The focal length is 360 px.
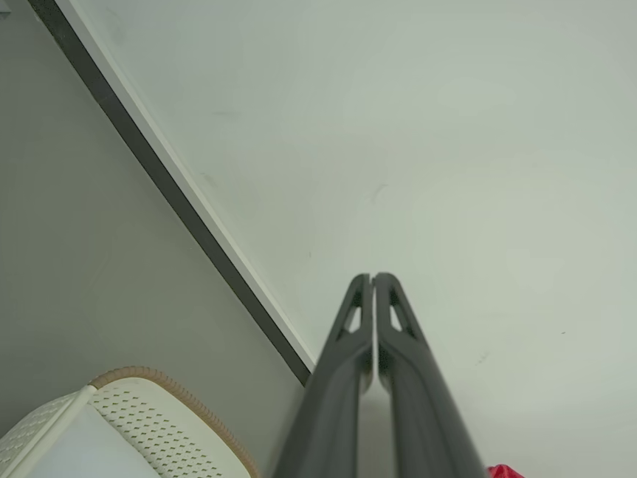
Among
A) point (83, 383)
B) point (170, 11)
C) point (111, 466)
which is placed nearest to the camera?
point (111, 466)

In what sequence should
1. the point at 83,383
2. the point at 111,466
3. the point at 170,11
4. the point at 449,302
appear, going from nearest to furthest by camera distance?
the point at 111,466 < the point at 83,383 < the point at 170,11 < the point at 449,302

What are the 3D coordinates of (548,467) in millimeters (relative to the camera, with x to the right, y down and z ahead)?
(603, 602, 837)

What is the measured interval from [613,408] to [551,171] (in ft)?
1.97

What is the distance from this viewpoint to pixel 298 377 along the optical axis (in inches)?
34.03

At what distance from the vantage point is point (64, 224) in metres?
0.53

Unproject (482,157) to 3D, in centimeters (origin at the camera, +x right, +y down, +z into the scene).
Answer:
(25.1, -12.5, 53.1)

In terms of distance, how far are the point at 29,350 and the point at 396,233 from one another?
52.5 cm

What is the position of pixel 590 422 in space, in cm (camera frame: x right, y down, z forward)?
(62.8, 42.8, 73.1)

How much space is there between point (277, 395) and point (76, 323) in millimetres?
433

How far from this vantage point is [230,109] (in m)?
0.60

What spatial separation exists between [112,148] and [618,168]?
80.0 centimetres

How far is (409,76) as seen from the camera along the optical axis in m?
0.51

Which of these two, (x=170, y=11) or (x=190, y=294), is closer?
(x=170, y=11)

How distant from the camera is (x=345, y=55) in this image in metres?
0.52

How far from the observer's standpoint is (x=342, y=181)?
1.994 feet

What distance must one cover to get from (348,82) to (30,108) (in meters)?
0.44

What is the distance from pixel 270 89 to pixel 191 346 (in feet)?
1.45

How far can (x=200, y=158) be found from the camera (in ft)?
2.15

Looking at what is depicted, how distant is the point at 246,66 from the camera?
559 millimetres

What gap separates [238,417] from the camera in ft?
2.21

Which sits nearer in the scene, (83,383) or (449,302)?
(83,383)

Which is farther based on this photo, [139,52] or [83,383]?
[139,52]
